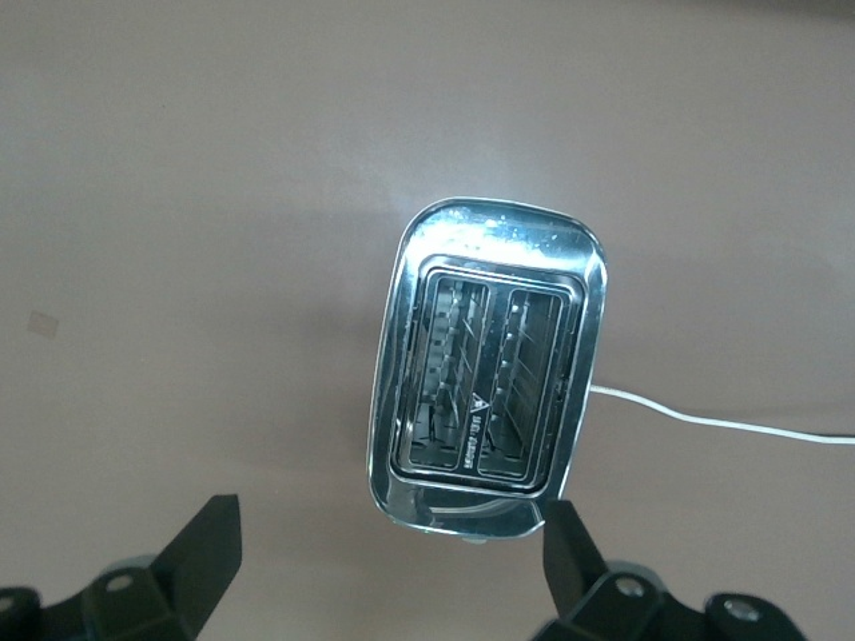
**Does the toaster near (488, 362) appear on the left or right relative to the tool tip?**
right

**From the hand camera, give the toaster near (488, 362)'s vertical offset from the gripper centerline. Give it in cm.**
0.7 cm up

**Looking down the gripper's axis, how far ahead of the tips is the toaster near (488, 362)? Give it in cm.**
about 20.9 cm

